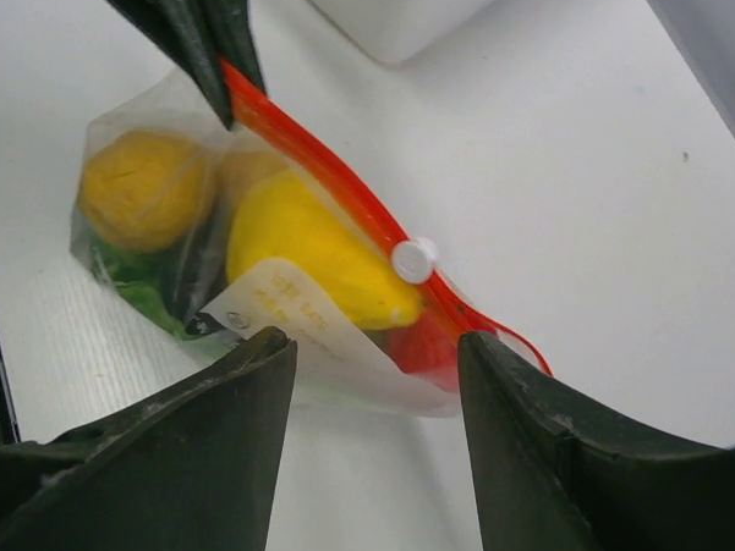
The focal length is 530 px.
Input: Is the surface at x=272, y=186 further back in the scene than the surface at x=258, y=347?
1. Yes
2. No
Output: 1. Yes
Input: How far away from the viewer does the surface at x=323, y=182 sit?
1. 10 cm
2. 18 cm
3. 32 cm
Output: 2. 18 cm
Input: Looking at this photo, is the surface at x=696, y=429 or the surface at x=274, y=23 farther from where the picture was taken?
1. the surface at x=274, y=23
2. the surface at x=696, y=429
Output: 1. the surface at x=274, y=23
